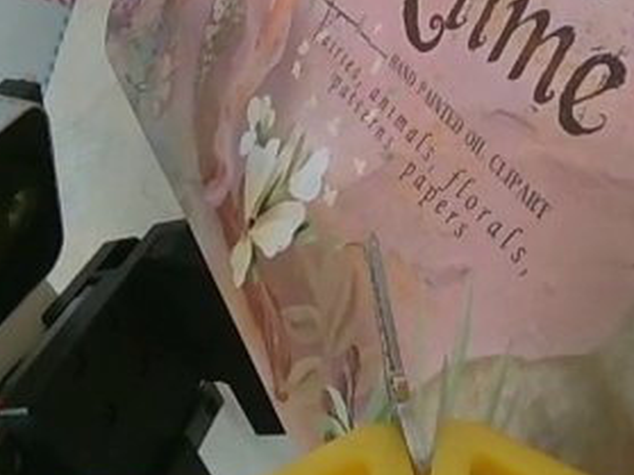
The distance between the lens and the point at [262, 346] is 15.4 cm.
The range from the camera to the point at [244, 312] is 16.1 cm.
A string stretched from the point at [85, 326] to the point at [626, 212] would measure 13.8 cm.
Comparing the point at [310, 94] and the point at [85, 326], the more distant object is the point at [85, 326].
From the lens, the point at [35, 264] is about 19.2 cm away.
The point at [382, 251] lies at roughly 13.2 cm from the camera.
